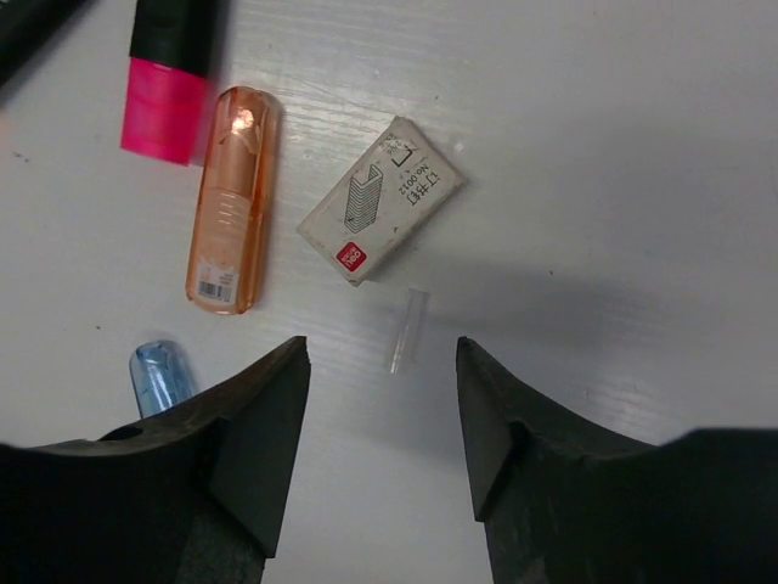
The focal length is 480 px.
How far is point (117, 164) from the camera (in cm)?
18.9
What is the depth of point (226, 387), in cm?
10.1
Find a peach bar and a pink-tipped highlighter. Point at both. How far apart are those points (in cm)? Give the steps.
Peach bar: at (231, 201), depth ≈ 17.3 cm
Pink-tipped highlighter: at (170, 61), depth ≈ 16.1 cm
Difference in the image plane ≈ 4.9 cm
Depth difference = 17.3 - 16.1 = 1.2 cm
Distance = √(difference in the image plane² + depth difference²) = √(4.9² + 1.2²) = 5.0 cm
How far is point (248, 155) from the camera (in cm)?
17.0
